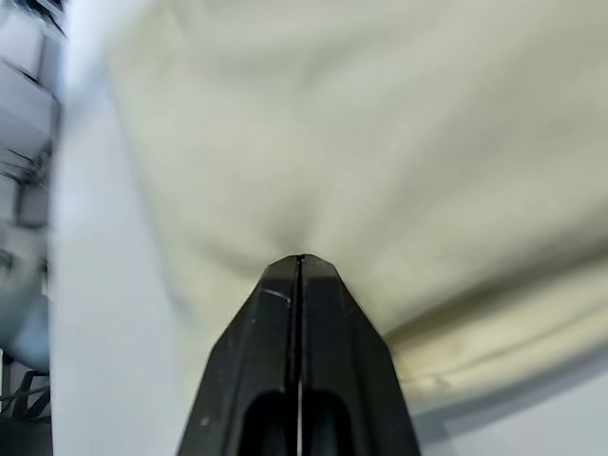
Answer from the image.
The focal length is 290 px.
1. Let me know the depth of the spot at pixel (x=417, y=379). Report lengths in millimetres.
I'd estimate 76 millimetres.
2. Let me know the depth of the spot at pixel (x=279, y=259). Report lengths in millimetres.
I'd estimate 87 millimetres.
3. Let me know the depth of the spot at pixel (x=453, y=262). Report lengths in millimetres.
I'd estimate 74 millimetres.
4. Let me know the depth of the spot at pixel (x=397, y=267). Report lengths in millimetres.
I'd estimate 79 millimetres.
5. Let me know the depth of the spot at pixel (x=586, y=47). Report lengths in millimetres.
I'd estimate 77 millimetres.
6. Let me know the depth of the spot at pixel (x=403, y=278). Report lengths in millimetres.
I'd estimate 78 millimetres.
